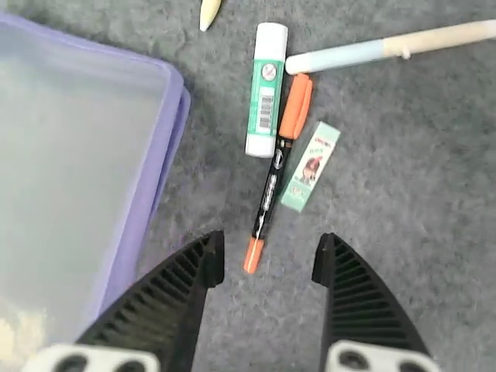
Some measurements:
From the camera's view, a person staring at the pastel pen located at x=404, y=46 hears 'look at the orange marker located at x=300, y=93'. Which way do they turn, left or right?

Left

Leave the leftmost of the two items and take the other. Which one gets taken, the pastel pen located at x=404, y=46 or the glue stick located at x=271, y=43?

The pastel pen

